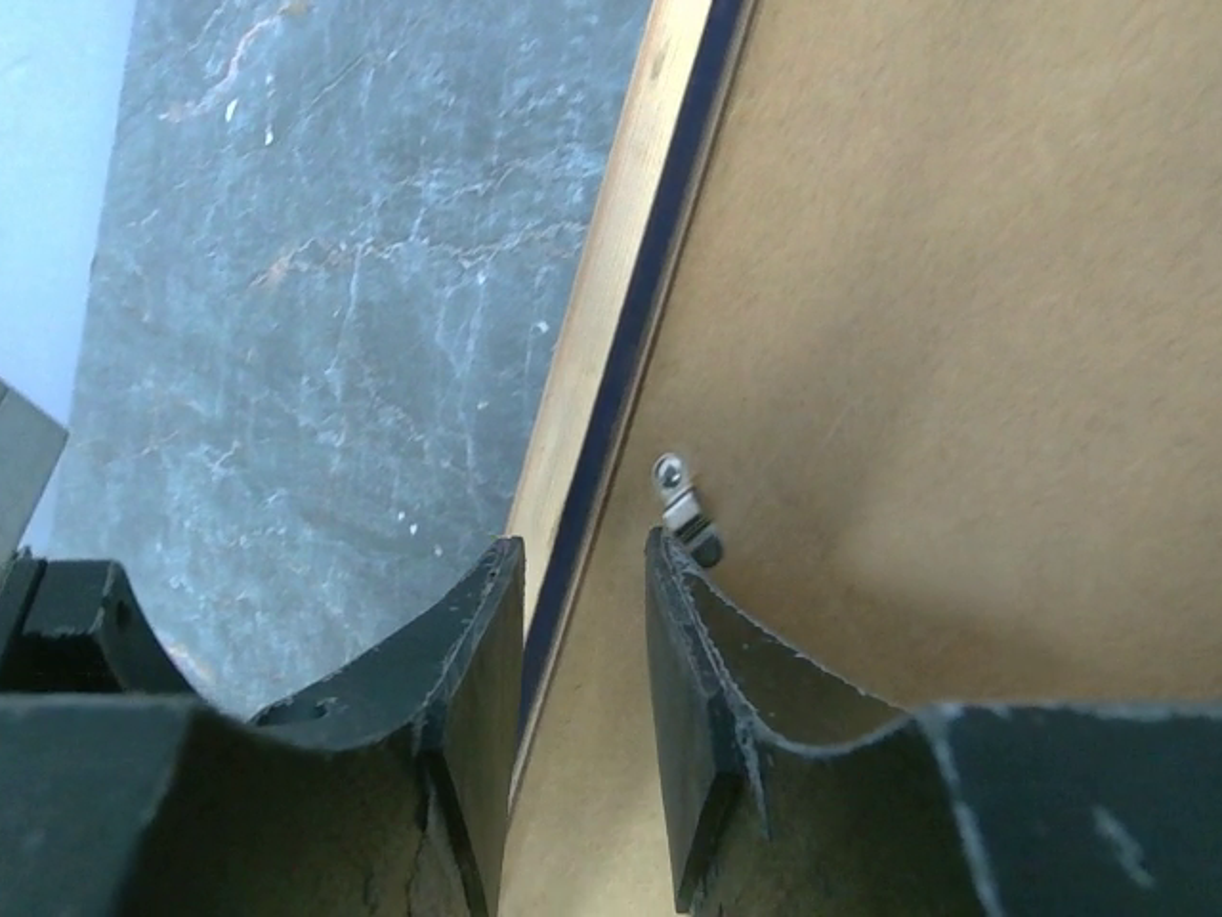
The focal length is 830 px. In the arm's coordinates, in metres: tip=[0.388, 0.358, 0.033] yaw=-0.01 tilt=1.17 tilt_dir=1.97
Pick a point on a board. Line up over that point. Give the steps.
Board: pixel (1022, 383)
Where the gripper would land: (584, 554)
Gap right in the picture ≈ 0.070 m
Gap up in the picture ≈ 0.024 m
Picture right, in the arm's axes = (cos(yaw), sin(yaw)) = (cos(-0.01), sin(-0.01)) = (1.000, -0.010)
Picture up, in the arm's axes = (-sin(yaw), cos(yaw)) = (0.010, 1.000)
Move = gap right · picture right + gap up · picture up = 0.070 · (1.000, -0.010) + 0.024 · (0.010, 1.000) = (0.070, 0.023) m
Target = tip + move = (0.388, 0.358) + (0.070, 0.023) = (0.458, 0.381) m
Length of the move = √(0.070² + 0.023²) = 0.074 m
Lined up to begin with (within 0.02 m)? 0.074 ≥ 0.02, so no
